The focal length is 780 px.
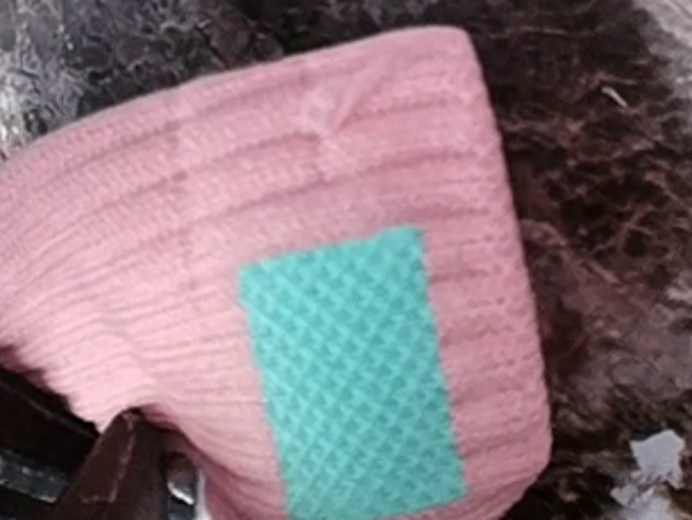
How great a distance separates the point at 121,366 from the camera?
0.242 feet

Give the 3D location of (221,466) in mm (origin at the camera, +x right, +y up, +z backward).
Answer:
(-11, -18, -66)

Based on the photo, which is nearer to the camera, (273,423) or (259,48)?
(273,423)

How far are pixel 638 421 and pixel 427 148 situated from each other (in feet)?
0.14

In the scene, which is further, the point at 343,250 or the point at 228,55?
the point at 228,55

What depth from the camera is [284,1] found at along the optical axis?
0.10 m

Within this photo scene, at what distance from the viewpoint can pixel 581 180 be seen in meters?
0.08

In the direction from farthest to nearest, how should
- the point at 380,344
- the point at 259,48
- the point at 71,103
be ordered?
the point at 71,103
the point at 259,48
the point at 380,344

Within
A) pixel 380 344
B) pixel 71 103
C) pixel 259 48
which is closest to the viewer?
pixel 380 344

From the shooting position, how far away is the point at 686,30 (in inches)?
2.60

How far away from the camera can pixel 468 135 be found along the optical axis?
0.06 metres

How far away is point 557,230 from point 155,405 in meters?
0.04

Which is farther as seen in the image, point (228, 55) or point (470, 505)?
point (228, 55)

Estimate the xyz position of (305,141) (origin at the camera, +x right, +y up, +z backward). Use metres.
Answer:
(-0.003, 0.009, -0.060)

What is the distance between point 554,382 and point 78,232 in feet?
0.17

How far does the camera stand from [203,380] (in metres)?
0.07

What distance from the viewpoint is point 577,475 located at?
0.281ft

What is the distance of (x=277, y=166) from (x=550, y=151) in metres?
0.03

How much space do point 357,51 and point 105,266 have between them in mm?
30

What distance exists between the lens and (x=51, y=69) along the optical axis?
0.475 feet

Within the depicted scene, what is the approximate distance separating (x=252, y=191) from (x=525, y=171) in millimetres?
34

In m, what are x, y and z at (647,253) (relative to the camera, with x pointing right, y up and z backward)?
(0.030, 0.000, -0.074)

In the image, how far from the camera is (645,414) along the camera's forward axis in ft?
0.26
